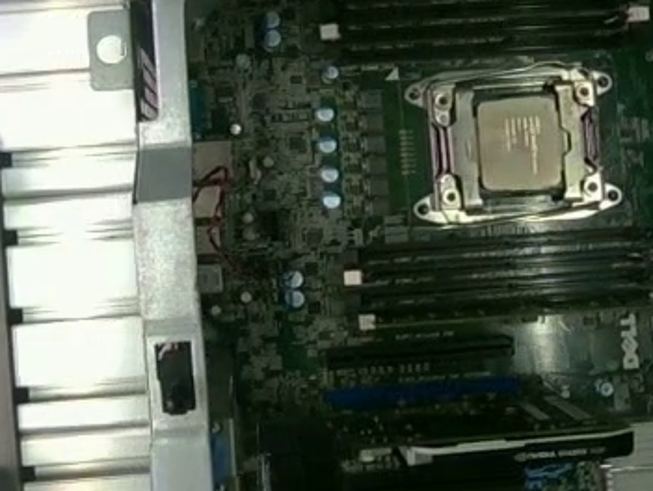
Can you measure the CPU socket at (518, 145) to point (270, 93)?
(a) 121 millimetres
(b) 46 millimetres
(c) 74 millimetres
(a)
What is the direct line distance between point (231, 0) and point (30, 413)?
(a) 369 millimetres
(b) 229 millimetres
(b)
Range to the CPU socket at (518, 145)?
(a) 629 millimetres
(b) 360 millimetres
(b)
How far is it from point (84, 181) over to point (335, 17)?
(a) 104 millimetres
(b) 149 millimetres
(b)
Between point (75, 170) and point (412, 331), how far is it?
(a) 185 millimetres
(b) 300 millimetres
(a)
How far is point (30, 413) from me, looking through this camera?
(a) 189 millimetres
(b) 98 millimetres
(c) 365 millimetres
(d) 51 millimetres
(c)
